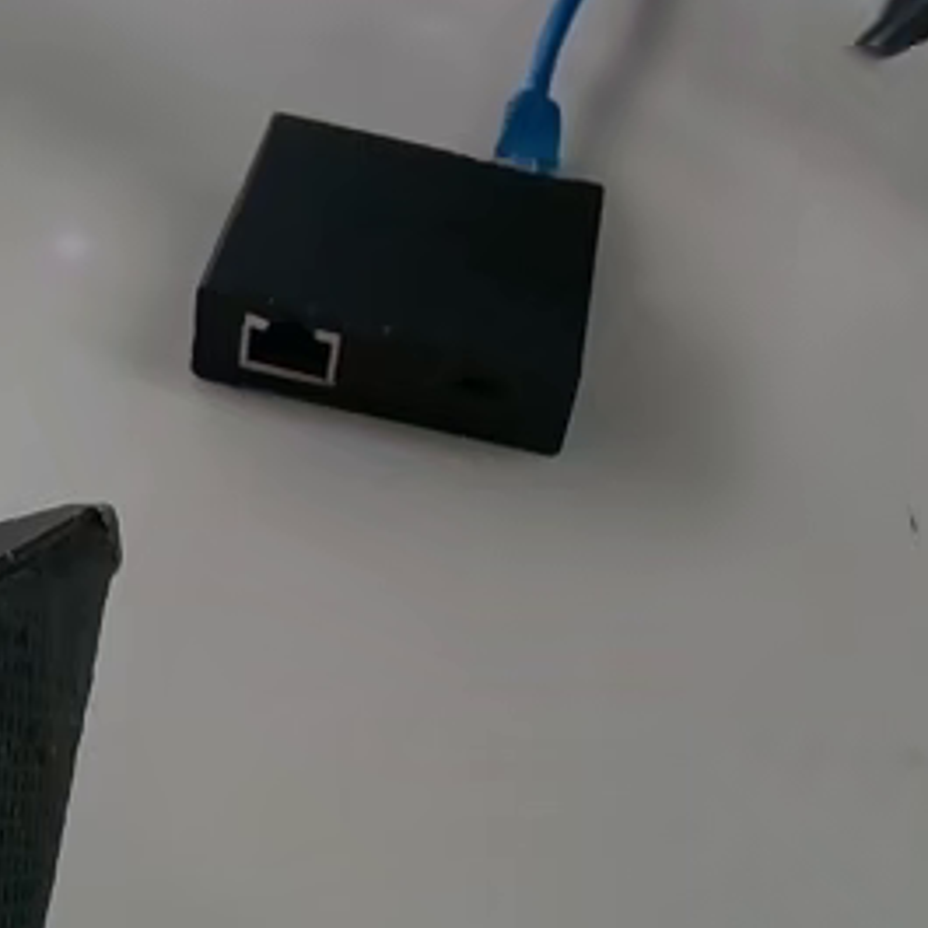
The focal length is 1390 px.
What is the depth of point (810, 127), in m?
0.28
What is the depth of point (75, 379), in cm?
20.8
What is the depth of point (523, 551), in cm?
19.9
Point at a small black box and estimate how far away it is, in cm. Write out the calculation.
Position in the image: (386, 278)
Edge pixels: (222, 242), (585, 321)
Span in pixels = sqrt((585 - 222)**2 + (321 - 242)**2) = 371 px
True span ~ 5.6 cm
Distance from the camera = focal length * true span / span in pixels = 1390 * 5.6 / 371 = 21.0 cm
